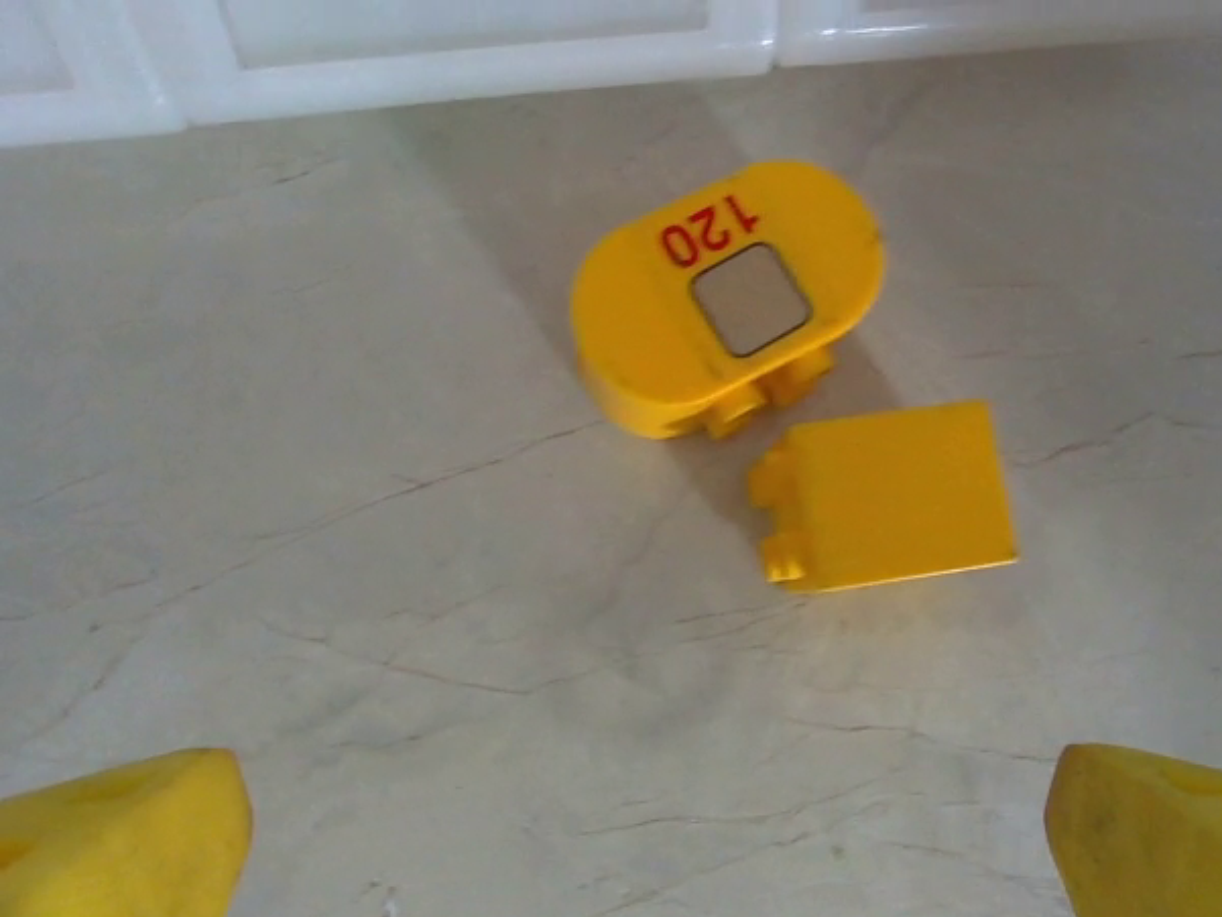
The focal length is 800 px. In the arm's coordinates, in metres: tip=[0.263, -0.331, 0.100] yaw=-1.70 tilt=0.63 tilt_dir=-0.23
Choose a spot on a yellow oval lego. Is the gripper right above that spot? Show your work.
Yellow oval lego: pixel (728, 295)
Spot straight below the gripper: (616, 719)
Error right in the picture ≈ 0.021 m
Error up in the picture ≈ 0.081 m
Picture right, in the arm's axes = (cos(yaw), sin(yaw)) = (cos(-1.70), sin(-1.70)) = (-0.129, -0.992)
Picture up, in the arm's axes = (-sin(yaw), cos(yaw)) = (0.992, -0.129)
Move = error right · picture right + error up · picture up = 0.021 · (-0.129, -0.992) + 0.081 · (0.992, -0.129) = (0.078, -0.031) m
New position = tip + move = (0.263, -0.331) + (0.078, -0.031) = (0.341, -0.362) m
Length of the move = √(0.078² + (-0.031)²) = 0.084 m
Lined up (within 0.02 m)? 0.084 ≥ 0.02, so no
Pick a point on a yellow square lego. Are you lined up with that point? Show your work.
Yellow square lego: pixel (885, 495)
Spot straight below the gripper: (616, 719)
Error right in the picture ≈ 0.050 m
Error up in the picture ≈ 0.044 m
Picture right, in the arm's axes = (cos(yaw), sin(yaw)) = (cos(-1.70), sin(-1.70)) = (-0.129, -0.992)
Picture up, in the arm's axes = (-sin(yaw), cos(yaw)) = (0.992, -0.129)
Move = error right · picture right + error up · picture up = 0.050 · (-0.129, -0.992) + 0.044 · (0.992, -0.129) = (0.037, -0.055) m
New position = tip + move = (0.263, -0.331) + (0.037, -0.055) = (0.300, -0.386) m
Length of the move = √(0.037² + (-0.055)²) = 0.066 m
Lined up (within 0.02 m)? 0.066 ≥ 0.02, so no
